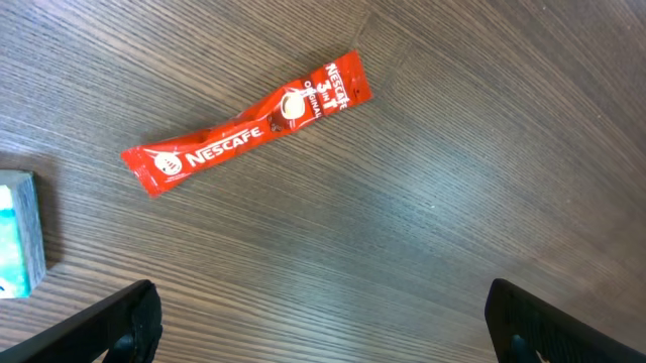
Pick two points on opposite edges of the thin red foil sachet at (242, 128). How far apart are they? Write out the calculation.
True size ≈ 15.4 cm
Edges: (135, 175), (365, 75)
Size in pixels = √((365 − 135)² + (175 − 75)²) = 251 px
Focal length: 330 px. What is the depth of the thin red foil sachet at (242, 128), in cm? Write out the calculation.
Distance from the camera = focal length × true size ÷ size in pixels = 330 × 15.4 ÷ 251 = 20.2 cm
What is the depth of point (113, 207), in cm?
21.1
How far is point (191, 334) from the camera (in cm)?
26.4
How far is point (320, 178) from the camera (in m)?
0.241
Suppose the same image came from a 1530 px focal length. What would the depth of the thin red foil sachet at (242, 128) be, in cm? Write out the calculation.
Distance from the camera = focal length × true size ÷ size in pixels = 1530 × 15.4 ÷ 251 = 93.9 cm
